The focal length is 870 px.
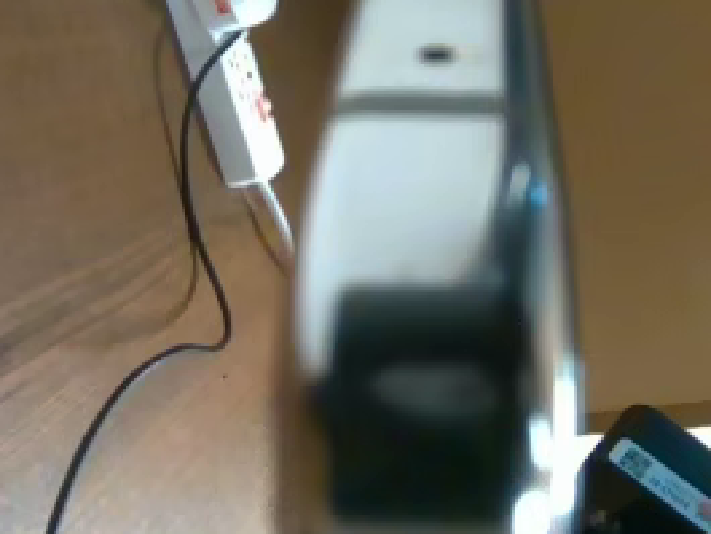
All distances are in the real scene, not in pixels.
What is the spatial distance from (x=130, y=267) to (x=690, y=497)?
35.5 cm

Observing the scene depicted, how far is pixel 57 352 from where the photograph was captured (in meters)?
0.426

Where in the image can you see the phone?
(444,146)

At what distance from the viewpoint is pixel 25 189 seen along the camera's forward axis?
0.425 metres

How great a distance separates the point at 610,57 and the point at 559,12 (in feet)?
0.218

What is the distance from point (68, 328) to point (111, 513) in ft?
0.298

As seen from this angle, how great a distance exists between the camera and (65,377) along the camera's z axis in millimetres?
427

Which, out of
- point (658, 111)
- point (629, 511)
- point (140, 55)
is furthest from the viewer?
point (658, 111)

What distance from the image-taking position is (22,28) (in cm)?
44.3

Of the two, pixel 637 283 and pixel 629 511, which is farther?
pixel 637 283

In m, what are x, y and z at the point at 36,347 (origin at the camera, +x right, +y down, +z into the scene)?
(-0.141, 0.035, 0.414)

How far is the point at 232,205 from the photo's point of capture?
0.606 meters

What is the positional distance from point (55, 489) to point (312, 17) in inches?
20.91

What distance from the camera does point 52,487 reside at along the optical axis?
16.03 inches

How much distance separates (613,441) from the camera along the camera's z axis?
20.7cm

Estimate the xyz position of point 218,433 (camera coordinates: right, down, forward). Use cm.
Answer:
(-7.9, 9.8, 53.9)

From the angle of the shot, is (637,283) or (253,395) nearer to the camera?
(253,395)

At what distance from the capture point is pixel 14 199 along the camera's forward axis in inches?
16.45
